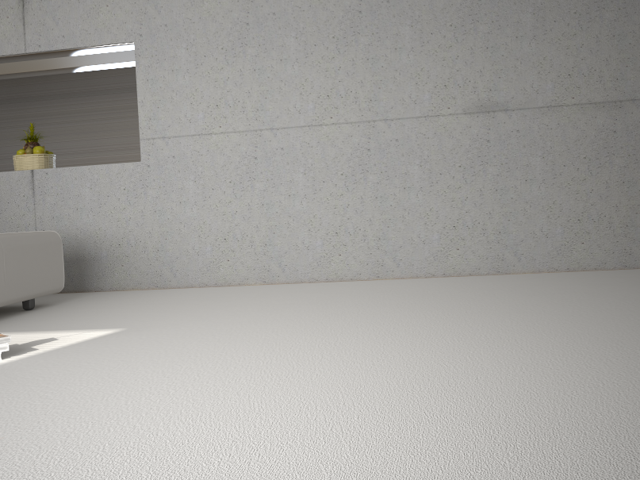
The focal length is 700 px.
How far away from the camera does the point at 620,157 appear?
16.1ft

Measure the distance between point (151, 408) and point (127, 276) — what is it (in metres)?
3.55

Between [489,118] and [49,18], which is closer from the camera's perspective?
[489,118]

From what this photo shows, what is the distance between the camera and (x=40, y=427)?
211 centimetres

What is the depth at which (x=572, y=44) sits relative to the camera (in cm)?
490

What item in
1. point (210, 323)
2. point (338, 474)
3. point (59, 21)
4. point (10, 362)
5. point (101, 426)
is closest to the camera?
point (338, 474)

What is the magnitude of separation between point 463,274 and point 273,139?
1752mm

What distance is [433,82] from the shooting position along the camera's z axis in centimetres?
509

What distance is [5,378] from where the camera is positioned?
2.78 metres

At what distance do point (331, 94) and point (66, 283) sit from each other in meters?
2.62

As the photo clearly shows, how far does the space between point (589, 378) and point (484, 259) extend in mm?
2915

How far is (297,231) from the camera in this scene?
210 inches

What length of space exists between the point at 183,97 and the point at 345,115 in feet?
4.23

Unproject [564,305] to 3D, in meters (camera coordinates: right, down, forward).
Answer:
(1.25, 0.33, 3.60)

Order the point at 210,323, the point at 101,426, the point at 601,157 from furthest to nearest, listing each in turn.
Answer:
the point at 601,157 > the point at 210,323 > the point at 101,426

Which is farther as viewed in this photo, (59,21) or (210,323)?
(59,21)

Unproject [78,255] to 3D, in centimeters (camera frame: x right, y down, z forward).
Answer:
(-194, 12, 568)

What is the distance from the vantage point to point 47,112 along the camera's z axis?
10.1m

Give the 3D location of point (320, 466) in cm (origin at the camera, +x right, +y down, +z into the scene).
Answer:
(0, 52, 165)

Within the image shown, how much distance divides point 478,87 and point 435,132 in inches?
17.5

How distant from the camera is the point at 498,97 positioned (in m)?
5.01

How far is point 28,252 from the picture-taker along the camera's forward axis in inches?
182

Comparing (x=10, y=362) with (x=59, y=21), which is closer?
(x=10, y=362)
